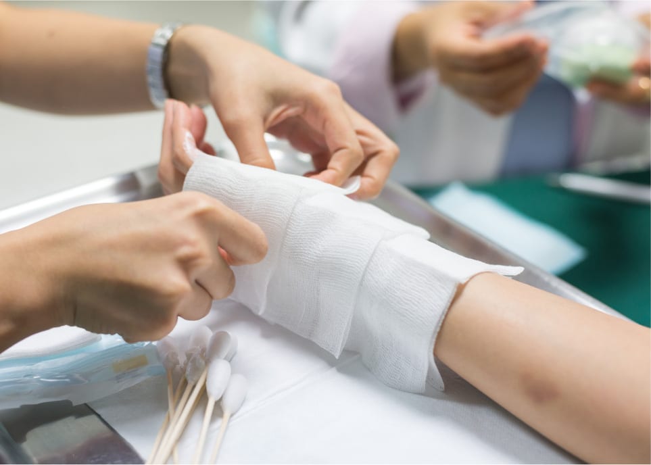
**Question:** The silver wristwatch at [159, 63] is how far from the camera in cm?
**Answer:** 55.1 centimetres

